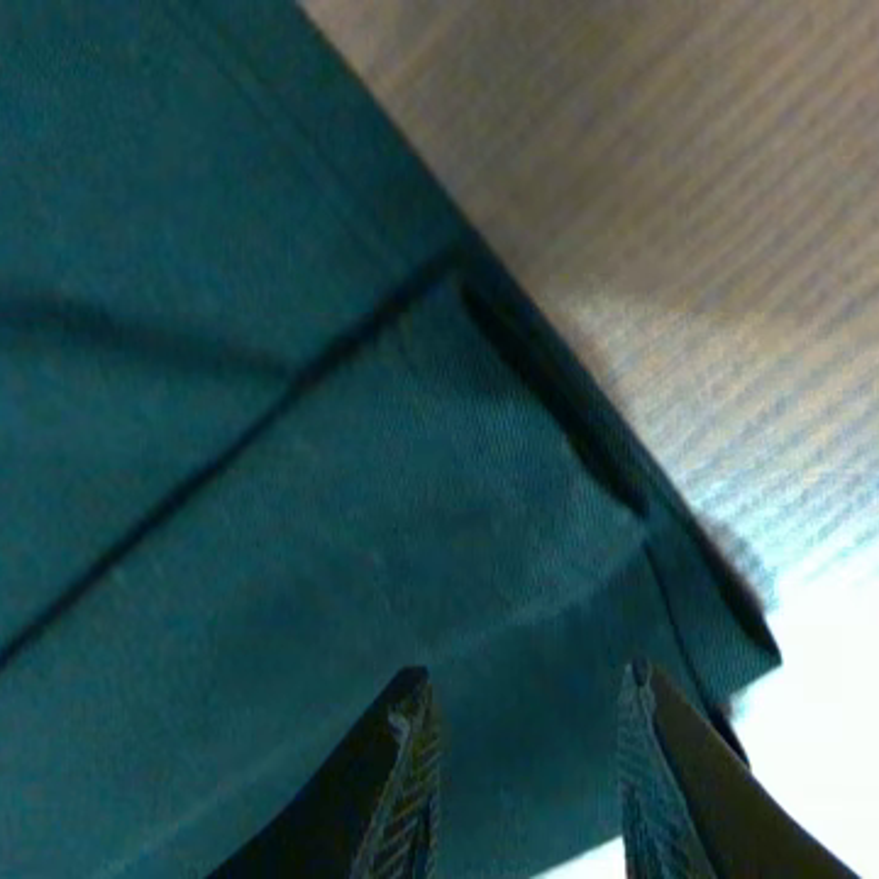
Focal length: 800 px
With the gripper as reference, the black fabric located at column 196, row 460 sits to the left.
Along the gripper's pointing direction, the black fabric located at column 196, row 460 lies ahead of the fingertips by 0.088 m.
